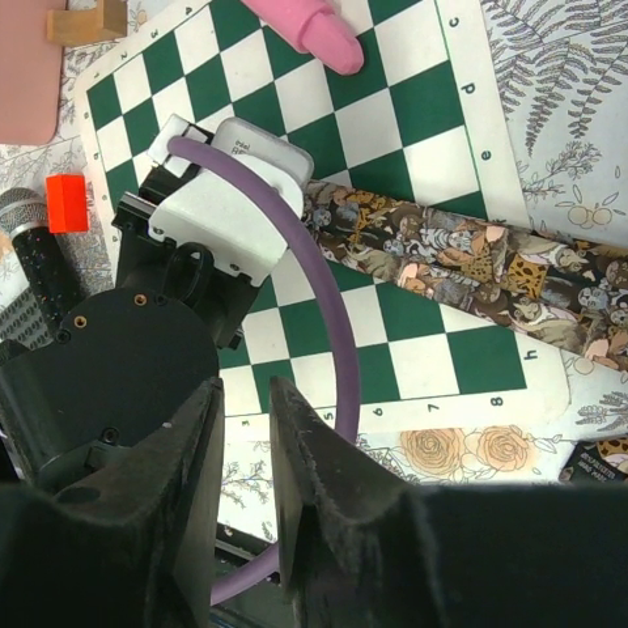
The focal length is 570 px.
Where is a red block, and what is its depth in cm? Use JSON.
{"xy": [68, 209], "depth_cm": 50.1}
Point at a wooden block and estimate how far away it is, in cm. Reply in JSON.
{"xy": [68, 32], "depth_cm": 47.6}
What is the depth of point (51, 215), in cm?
50.6
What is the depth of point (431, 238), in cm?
31.6
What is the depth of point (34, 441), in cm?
16.7
